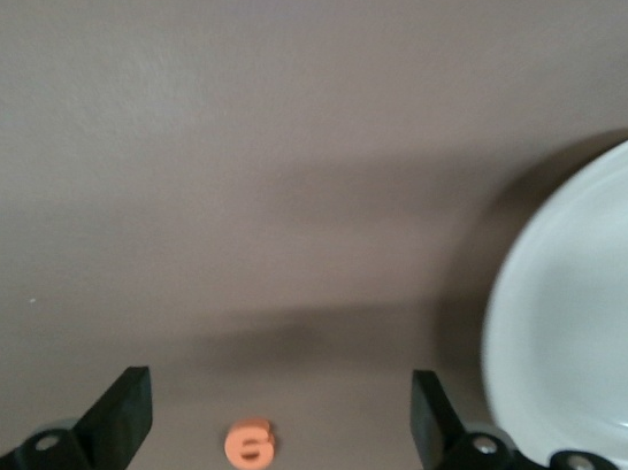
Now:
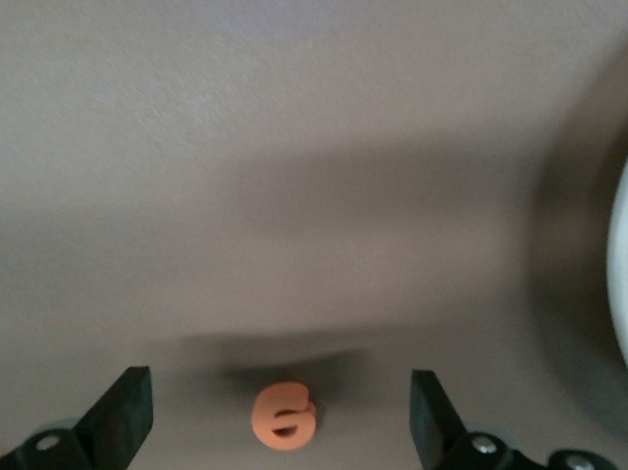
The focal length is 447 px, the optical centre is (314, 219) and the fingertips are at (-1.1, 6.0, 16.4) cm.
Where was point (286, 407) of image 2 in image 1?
[252, 438]
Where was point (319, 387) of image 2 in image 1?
[277, 422]
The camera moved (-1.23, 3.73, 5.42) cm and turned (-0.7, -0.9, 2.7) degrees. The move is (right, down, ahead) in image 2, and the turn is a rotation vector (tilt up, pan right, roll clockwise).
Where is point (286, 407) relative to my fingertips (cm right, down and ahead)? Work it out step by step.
In image 1: (252, 438)
Lens distortion: small, but the shift is too small to rely on once the turn is undone
Estimated depth: about 17.4 cm
Right of the camera = (x - centre x) * depth / focal length = (286 - 314) * 17.4 / 447 = -1.1 cm
Down from the camera = (y - centre y) * depth / focal length = (407 - 219) * 17.4 / 447 = 7.3 cm
From the fingertips = (right, down, depth) - fingertips = (-1.1, 7.3, 17.4) - (-1.1, 6.0, 16.4) = (0.0, 1.3, 1.0) cm
Would closing now pinch that exact spot? maybe
